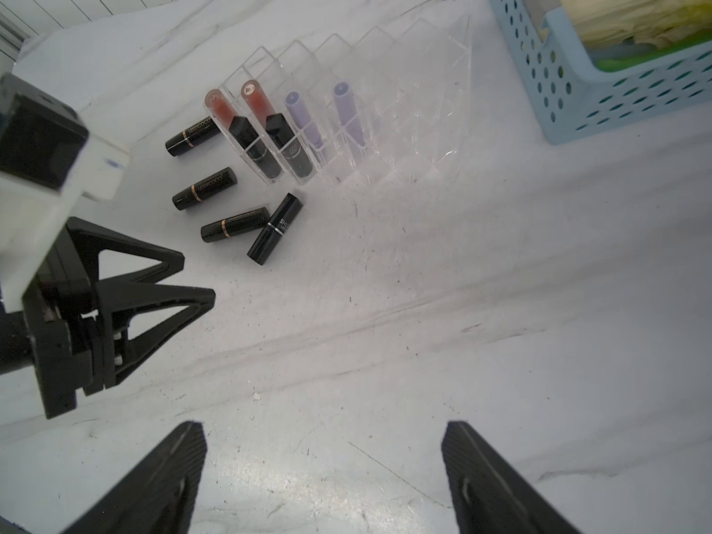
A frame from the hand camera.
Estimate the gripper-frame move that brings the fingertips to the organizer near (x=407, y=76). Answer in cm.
Move the gripper 9.1 cm to the right, 11.6 cm up and 31.9 cm forward.

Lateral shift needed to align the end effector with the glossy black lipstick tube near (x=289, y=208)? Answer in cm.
Just about 3.8 cm to the left.

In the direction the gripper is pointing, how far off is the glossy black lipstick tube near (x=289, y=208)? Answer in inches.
Approx. 9.7 in.

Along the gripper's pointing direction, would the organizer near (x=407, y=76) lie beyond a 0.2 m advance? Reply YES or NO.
YES

